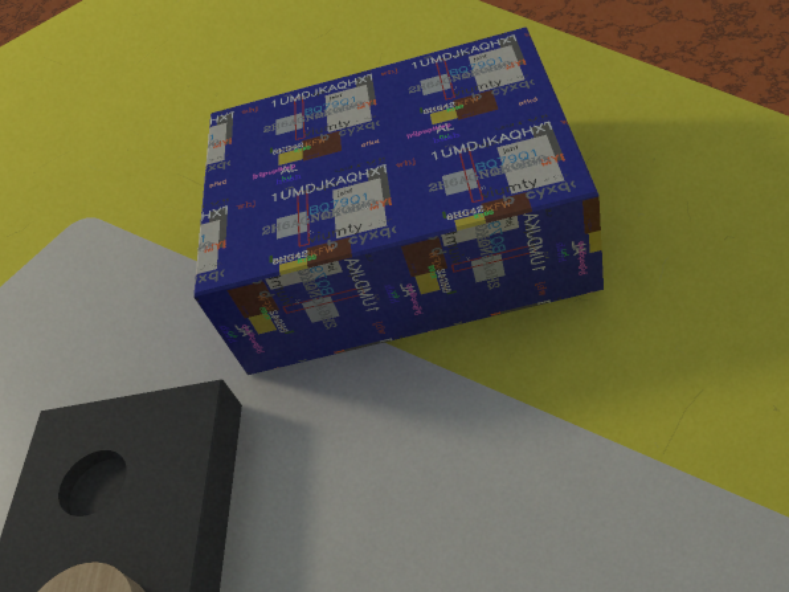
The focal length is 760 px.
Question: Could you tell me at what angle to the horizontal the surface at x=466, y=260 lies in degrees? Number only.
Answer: 90

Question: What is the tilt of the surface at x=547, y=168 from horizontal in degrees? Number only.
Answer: 0

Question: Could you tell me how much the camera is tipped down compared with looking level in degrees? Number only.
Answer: 47

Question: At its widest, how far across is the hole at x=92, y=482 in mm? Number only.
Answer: 20

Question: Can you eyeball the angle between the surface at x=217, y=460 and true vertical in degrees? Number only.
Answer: 1

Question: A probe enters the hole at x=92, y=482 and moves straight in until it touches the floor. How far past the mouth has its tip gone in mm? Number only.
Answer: 5

